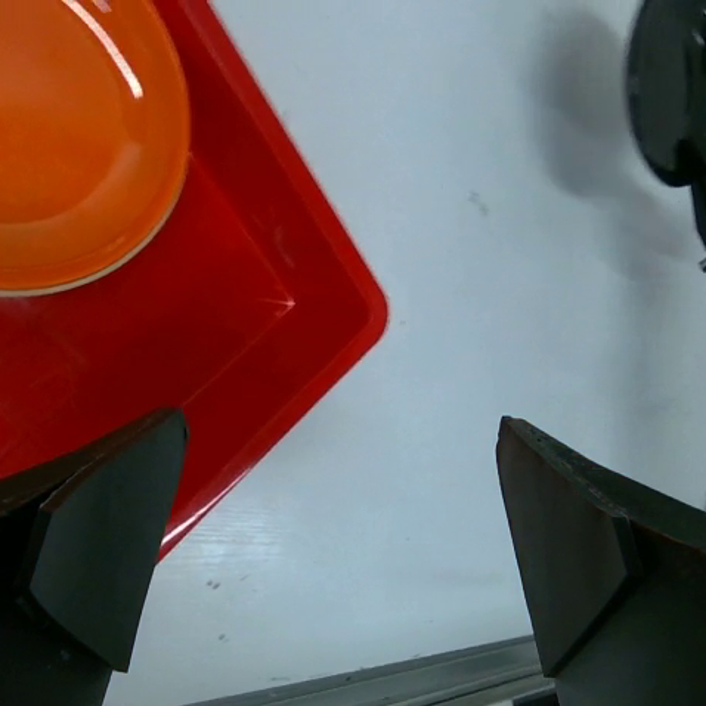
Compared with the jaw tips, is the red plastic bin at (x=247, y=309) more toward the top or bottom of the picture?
top
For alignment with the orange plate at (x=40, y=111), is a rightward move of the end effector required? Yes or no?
no
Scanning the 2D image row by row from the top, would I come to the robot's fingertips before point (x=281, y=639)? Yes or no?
yes
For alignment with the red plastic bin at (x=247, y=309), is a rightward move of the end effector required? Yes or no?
no
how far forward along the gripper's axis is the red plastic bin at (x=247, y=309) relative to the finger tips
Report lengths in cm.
16.6
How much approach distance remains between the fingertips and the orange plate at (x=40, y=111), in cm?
15.6
